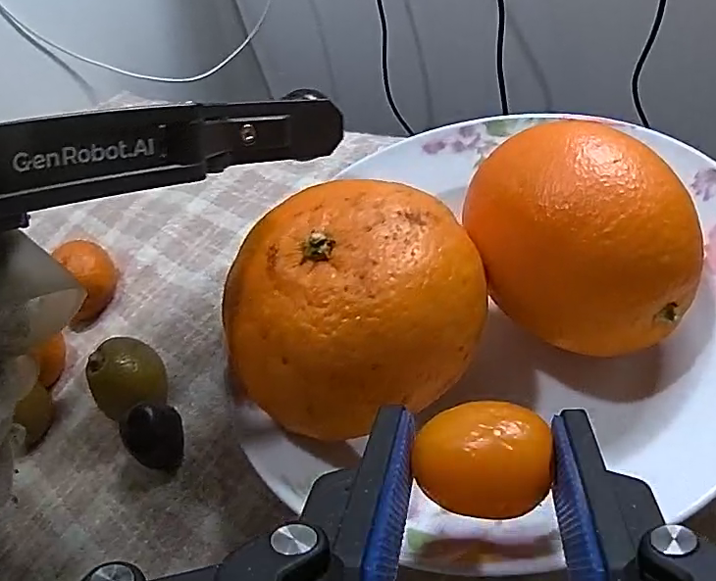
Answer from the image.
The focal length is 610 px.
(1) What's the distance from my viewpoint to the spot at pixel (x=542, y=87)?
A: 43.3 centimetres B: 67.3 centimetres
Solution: A
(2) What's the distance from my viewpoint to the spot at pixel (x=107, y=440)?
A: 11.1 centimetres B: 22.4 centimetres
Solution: B
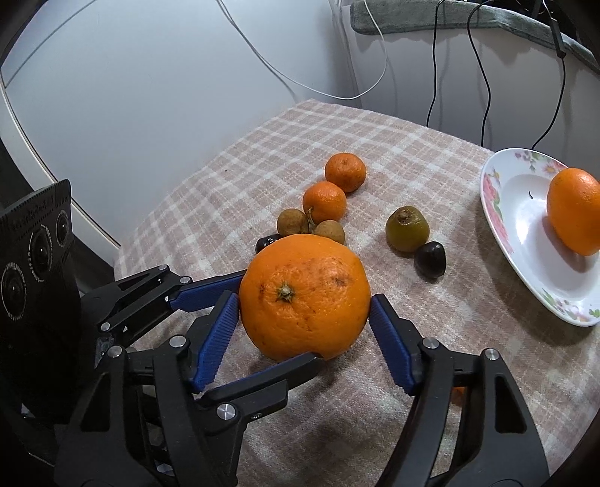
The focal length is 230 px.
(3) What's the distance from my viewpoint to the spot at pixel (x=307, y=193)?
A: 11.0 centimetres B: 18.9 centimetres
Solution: B
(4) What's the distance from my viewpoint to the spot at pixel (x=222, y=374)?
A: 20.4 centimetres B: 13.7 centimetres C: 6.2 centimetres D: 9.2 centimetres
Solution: B
